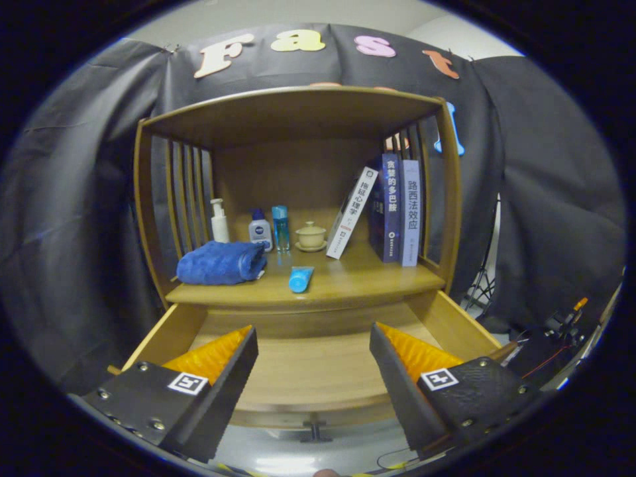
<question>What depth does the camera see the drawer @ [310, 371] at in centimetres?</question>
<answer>29.3 centimeters</answer>
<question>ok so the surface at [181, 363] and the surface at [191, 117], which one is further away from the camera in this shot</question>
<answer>the surface at [191, 117]</answer>
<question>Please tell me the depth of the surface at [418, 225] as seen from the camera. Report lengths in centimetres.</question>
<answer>40.6 centimeters</answer>
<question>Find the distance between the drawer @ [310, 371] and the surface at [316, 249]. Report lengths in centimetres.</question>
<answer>34.1 centimeters</answer>
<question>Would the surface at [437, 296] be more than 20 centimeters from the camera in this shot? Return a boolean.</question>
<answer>true</answer>
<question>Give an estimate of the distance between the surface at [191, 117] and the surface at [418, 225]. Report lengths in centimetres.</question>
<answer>49.6 centimeters</answer>
